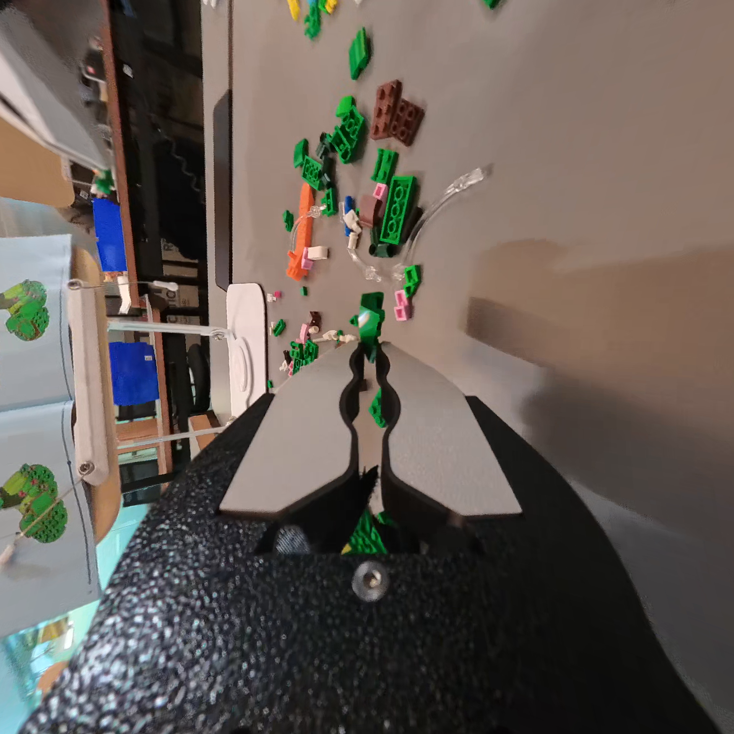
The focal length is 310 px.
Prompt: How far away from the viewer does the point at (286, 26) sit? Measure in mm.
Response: It's roughly 251 mm from the lens.

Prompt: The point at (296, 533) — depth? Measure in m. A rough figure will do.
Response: Looks like 0.06 m.

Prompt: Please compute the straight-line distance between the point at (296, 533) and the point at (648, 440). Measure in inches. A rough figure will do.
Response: approx 4 in

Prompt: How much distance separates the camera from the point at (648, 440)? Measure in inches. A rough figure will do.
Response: About 4 in from the camera.

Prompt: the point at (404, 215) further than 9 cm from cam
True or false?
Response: true

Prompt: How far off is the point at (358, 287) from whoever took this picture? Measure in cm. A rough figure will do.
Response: It's 20 cm away.

